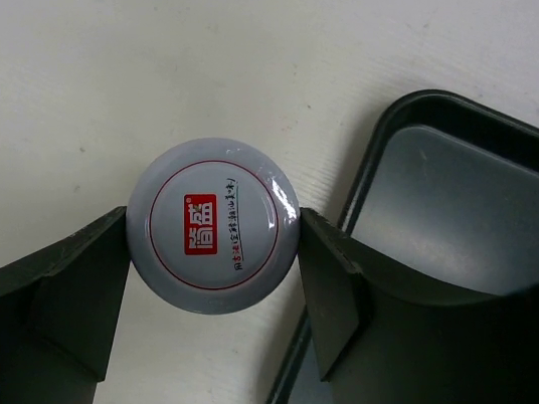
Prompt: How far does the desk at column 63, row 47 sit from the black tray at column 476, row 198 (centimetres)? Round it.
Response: 28

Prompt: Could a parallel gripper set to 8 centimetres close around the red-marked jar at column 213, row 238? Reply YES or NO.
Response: YES

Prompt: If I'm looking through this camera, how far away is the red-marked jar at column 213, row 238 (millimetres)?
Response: 132

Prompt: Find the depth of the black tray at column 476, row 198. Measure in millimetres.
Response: 247

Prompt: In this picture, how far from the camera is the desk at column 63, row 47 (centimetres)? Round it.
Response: 26

